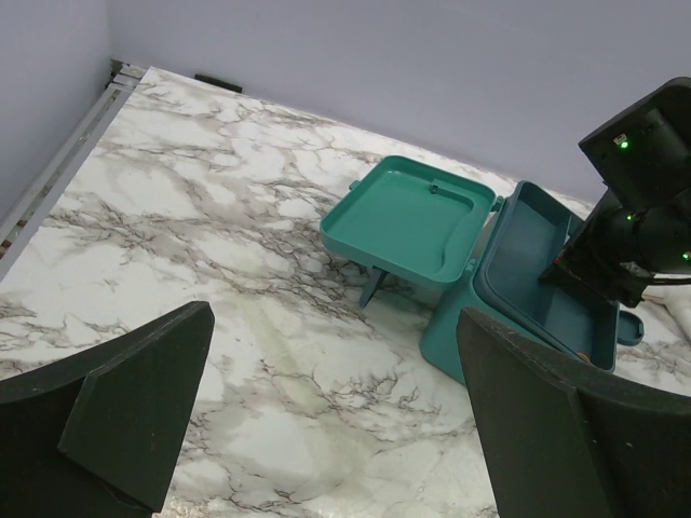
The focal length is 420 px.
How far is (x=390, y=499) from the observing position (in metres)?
0.377

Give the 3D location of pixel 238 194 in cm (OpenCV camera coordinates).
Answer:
(-14.6, -9.2, 55.9)

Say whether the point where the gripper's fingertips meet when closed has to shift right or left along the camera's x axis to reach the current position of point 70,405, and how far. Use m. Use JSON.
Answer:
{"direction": "left", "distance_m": 0.043}

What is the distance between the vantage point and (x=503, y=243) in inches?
19.17

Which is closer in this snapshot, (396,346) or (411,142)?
(396,346)

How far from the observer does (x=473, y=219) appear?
20.27 inches

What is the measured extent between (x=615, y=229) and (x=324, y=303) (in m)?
0.298

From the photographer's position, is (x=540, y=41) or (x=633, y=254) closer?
(x=633, y=254)

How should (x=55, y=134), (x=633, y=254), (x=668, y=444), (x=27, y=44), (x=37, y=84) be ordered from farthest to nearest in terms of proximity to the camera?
(x=55, y=134), (x=37, y=84), (x=27, y=44), (x=633, y=254), (x=668, y=444)

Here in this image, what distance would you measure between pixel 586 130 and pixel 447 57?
31.7cm

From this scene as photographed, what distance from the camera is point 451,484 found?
1.329ft

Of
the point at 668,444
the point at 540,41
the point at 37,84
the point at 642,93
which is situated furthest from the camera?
the point at 642,93

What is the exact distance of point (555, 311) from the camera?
0.454 metres

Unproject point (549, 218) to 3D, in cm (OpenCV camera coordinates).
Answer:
(25.9, -5.9, 54.4)

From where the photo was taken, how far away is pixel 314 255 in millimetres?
536

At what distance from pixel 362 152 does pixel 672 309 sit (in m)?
0.599

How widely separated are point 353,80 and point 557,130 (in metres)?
0.397

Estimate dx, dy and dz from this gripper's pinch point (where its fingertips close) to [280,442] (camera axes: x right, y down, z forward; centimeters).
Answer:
(-5.5, 14.1, 22.8)

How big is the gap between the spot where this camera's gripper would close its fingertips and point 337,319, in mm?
338

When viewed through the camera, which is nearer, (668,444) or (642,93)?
(668,444)

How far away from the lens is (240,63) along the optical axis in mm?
694

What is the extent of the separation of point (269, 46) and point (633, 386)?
72.7 cm

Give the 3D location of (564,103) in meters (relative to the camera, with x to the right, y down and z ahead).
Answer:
(0.386, -0.289, 0.750)

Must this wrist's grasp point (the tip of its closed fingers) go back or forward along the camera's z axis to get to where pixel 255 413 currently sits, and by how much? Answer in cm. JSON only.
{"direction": "forward", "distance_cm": 23.6}

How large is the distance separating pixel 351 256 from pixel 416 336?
0.138 metres

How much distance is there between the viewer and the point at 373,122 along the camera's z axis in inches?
30.63

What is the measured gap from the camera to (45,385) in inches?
2.99
